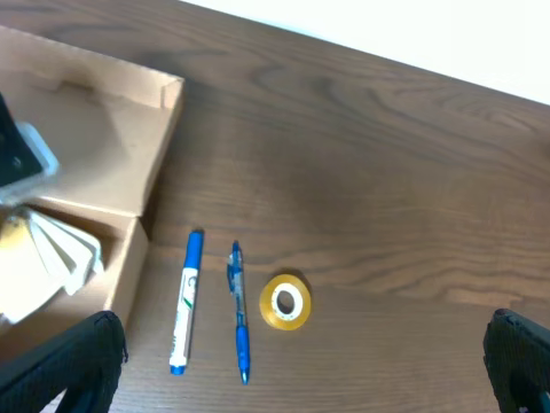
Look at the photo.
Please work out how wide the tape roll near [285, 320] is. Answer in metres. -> About 0.05 metres
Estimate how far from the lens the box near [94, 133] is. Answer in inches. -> About 14 inches
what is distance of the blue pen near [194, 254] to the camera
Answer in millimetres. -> About 391 millimetres
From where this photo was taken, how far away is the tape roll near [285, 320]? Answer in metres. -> About 0.39 metres
